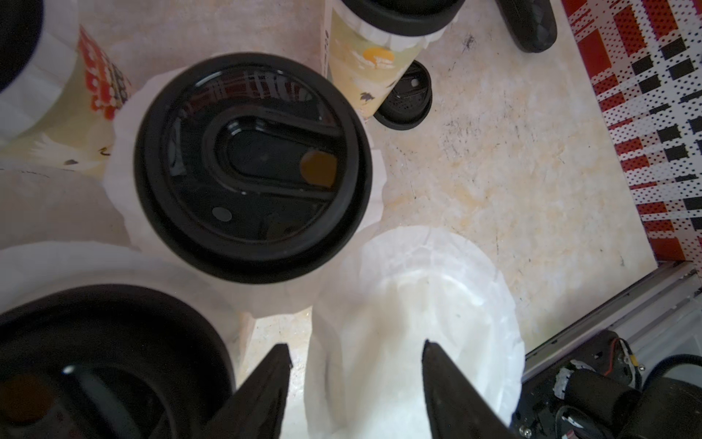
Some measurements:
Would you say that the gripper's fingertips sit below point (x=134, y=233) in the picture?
yes
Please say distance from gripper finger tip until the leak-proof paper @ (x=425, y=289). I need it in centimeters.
4.2
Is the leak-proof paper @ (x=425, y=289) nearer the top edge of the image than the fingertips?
yes
